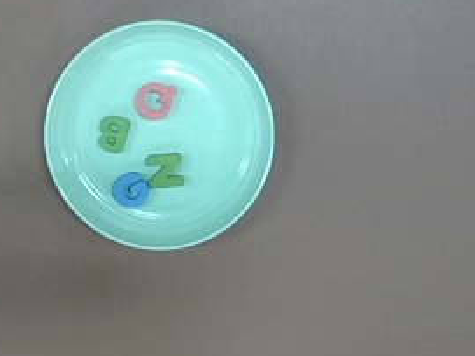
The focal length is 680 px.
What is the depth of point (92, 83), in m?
0.60
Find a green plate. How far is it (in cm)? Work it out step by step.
Location: (160, 125)
Edges: (78, 54), (240, 217)
Size in pixels = √((240 − 78)² + (217 − 54)²) = 230 px
True size ≈ 19.8 cm
Depth = focal length × true size / size in pixels = 680 × 19.8 / 230 = 58.5 cm
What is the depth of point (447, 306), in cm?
62.7
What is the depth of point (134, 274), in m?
0.63
